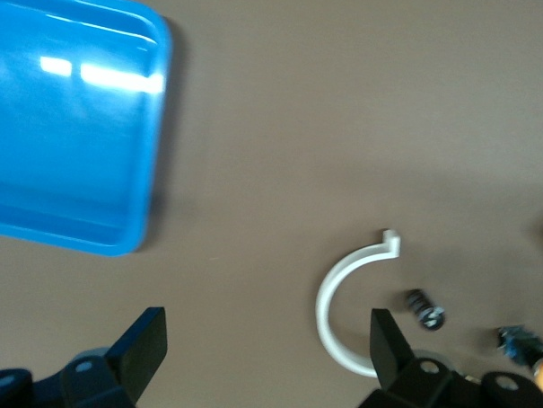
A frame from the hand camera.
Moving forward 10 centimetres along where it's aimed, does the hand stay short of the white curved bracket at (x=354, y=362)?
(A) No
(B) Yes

B

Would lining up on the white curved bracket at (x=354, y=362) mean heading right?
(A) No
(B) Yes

B

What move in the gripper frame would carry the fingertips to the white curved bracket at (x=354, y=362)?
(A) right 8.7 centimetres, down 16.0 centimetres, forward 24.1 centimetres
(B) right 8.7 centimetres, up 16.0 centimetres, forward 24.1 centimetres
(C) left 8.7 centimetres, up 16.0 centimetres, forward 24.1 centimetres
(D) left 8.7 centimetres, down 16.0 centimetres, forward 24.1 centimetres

A

